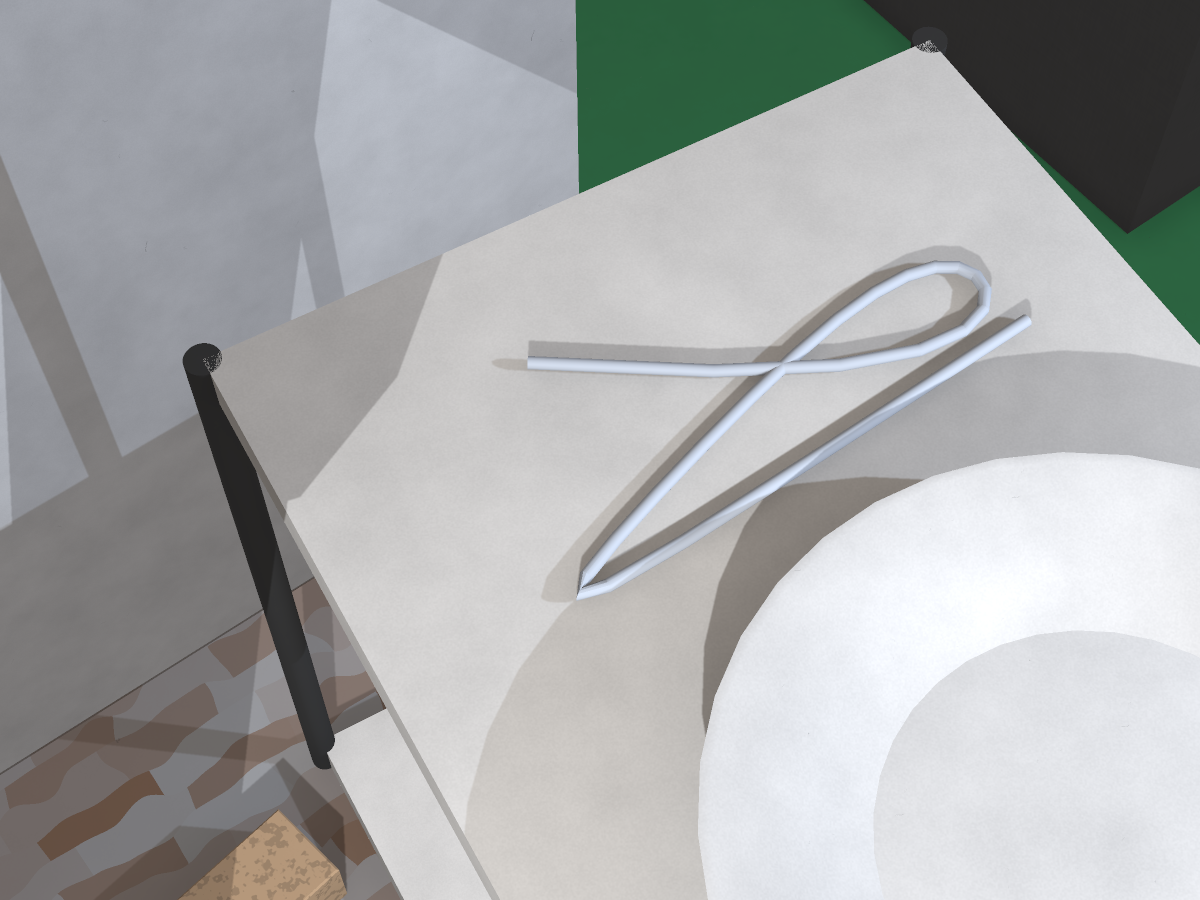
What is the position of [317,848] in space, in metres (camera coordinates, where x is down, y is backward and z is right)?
(0.166, -0.809, -0.117)

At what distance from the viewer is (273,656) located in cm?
88.9

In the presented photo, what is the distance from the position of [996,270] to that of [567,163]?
697mm

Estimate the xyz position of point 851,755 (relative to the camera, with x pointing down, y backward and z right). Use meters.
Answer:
(0.082, -0.521, 0.067)

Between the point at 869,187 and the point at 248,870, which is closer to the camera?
the point at 869,187

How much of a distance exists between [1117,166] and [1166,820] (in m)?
1.700

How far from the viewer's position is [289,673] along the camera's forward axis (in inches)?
30.57

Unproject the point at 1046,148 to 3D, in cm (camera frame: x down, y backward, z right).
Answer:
(-34.1, -220.3, 50.6)

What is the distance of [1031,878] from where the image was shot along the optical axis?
507mm

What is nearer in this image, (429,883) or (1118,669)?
(1118,669)

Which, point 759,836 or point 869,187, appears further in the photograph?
point 869,187

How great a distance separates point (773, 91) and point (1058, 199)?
1684mm

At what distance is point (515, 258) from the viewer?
0.619 metres

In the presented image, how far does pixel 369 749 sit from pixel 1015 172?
0.386 m

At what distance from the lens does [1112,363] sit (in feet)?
1.958

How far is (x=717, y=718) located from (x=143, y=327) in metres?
0.700

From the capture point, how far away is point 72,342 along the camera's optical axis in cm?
109.9

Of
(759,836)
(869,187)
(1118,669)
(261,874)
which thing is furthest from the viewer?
(261,874)

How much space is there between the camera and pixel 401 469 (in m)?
0.577

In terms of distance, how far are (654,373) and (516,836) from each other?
15.2 centimetres

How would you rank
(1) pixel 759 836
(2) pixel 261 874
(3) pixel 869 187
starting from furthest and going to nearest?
(2) pixel 261 874 → (3) pixel 869 187 → (1) pixel 759 836

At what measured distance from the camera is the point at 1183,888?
19.89 inches

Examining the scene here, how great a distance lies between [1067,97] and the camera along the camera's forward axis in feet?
6.962
